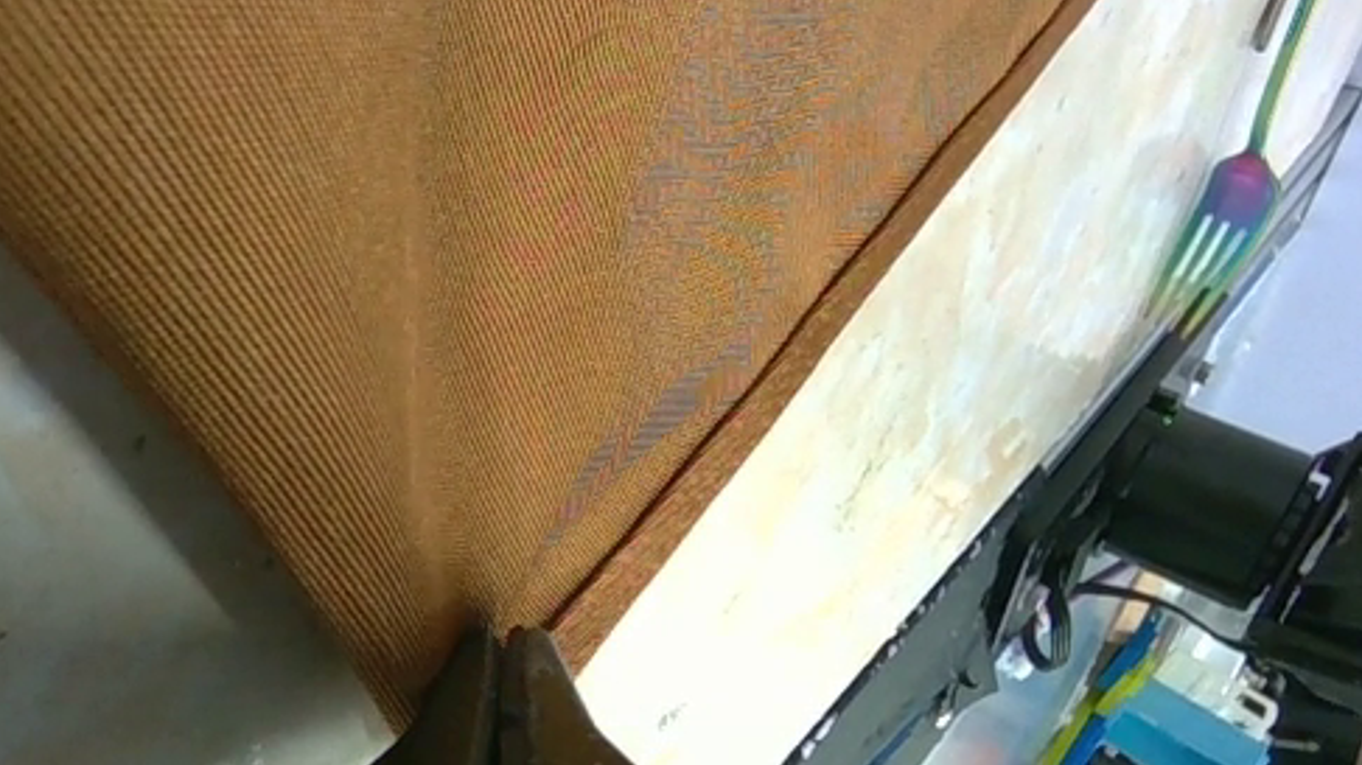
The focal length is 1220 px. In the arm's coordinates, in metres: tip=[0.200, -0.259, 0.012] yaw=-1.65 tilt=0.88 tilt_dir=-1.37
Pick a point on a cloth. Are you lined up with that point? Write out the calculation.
Cloth: pixel (461, 130)
Where the gripper would land if lowered straight down: (478, 644)
Gap right in the image ≈ -0.005 m
Gap up in the image ≈ 0.068 m
Image right, in the arm's axes = (cos(yaw), sin(yaw)) = (cos(-1.65), sin(-1.65)) = (-0.079, -0.997)
Image up, in the arm's axes = (-sin(yaw), cos(yaw)) = (0.997, -0.079)
Move = gap right * image right + gap up * image up = -0.005 * (-0.079, -0.997) + 0.068 * (0.997, -0.079) = (0.068, 0.000) m
New position = tip + move = (0.200, -0.259) + (0.068, 0.000) = (0.268, -0.259) m
Distance to move = sqrt(0.068^2 + 0.000^2) = 0.068 m
Lined up (within 0.02 m)? 0.068 >= 0.02, so no
